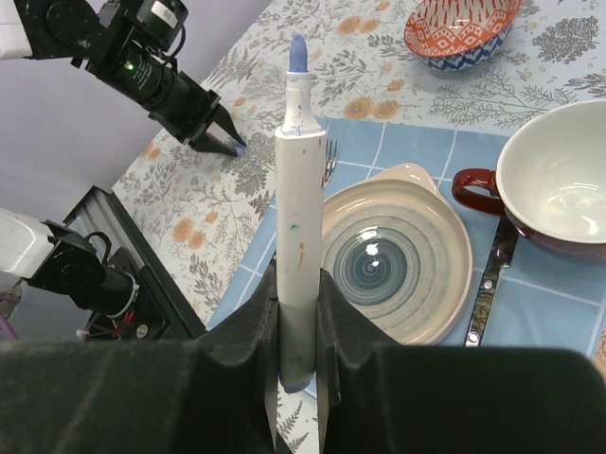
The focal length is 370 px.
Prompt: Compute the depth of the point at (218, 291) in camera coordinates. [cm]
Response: 46.2 centimeters.

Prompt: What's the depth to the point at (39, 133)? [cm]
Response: 63.1 centimeters.

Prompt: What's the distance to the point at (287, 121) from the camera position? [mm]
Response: 89 millimeters.

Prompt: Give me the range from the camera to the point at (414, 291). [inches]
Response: 13.1 inches.

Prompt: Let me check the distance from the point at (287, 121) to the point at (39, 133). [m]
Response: 0.717 meters.

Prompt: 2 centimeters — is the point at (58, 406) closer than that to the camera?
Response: Nope.

